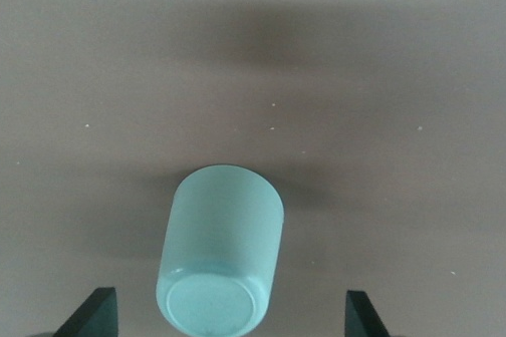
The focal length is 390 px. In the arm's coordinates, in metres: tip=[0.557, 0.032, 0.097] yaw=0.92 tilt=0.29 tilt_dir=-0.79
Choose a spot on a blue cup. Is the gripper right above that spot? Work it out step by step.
Blue cup: at (228, 212)
Where the gripper would land: (239, 264)
Error right in the image ≈ -0.008 m
Error up in the image ≈ 0.008 m
Image right, in the arm's axes = (cos(yaw), sin(yaw)) = (cos(0.92), sin(0.92)) = (0.606, 0.796)
Image up, in the arm's axes = (-sin(yaw), cos(yaw)) = (-0.796, 0.606)
Move = error right × image right + error up × image up = -0.008 × (0.606, 0.796) + 0.008 × (-0.796, 0.606) = (-0.011, -0.002) m
Target = tip + move = (0.557, 0.032) + (-0.011, -0.002) = (0.546, 0.030) m
Distance to move = √((-0.011)² + (-0.002)²) = 0.011 m
Lined up (within 0.02 m)? 0.011 < 0.02, so yes
